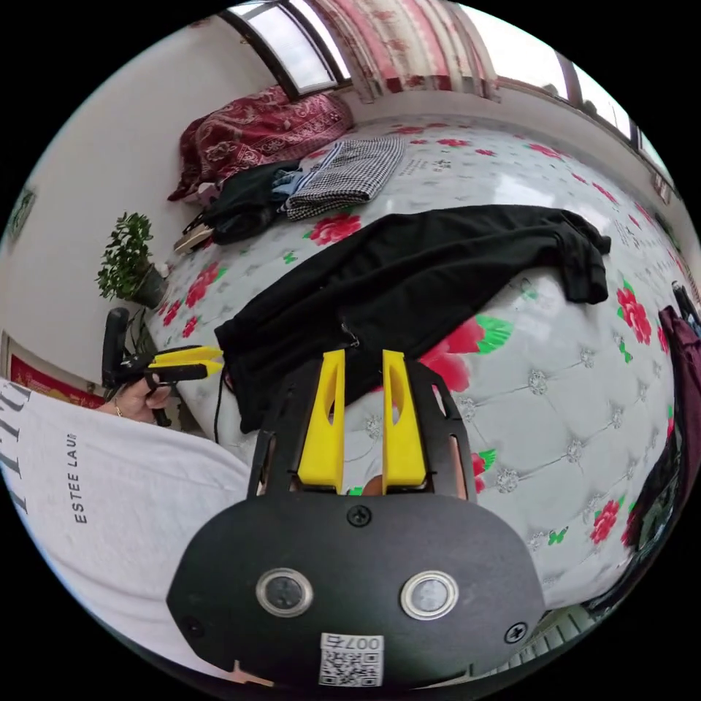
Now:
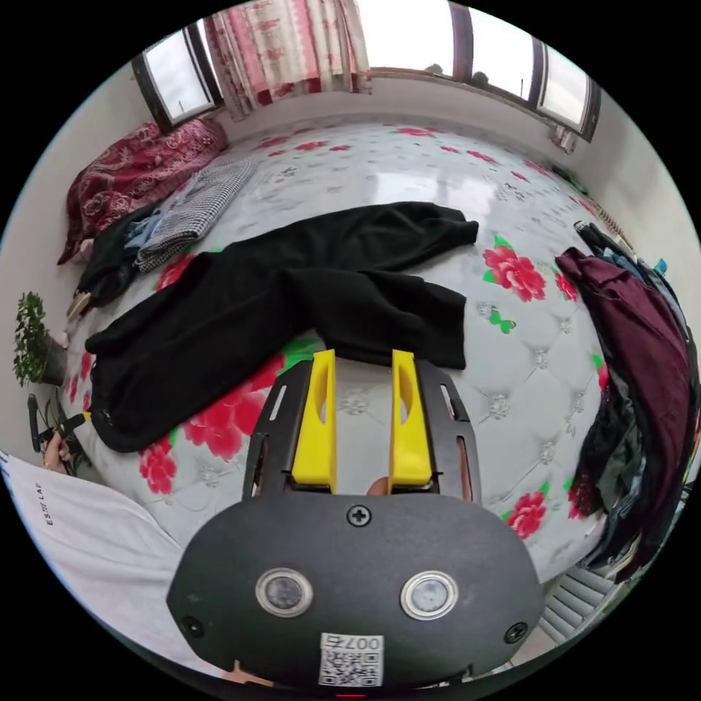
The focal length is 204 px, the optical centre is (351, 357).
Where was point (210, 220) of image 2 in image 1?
[378, 187]
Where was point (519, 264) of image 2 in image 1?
[637, 309]
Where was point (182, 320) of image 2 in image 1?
[358, 270]
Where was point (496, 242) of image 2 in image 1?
[624, 284]
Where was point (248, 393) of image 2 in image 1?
[444, 354]
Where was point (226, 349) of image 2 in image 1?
[423, 308]
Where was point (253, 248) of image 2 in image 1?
[436, 225]
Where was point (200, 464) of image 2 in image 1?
[366, 412]
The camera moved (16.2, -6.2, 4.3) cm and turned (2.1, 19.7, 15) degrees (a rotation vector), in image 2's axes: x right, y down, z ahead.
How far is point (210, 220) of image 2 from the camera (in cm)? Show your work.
In image 1: (378, 187)
Lens distortion: too large to triangulate
Depth ≈ 37.0 cm
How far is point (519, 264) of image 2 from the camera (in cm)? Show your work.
In image 1: (637, 309)
Lens distortion: too large to triangulate
Depth ≈ 28.9 cm
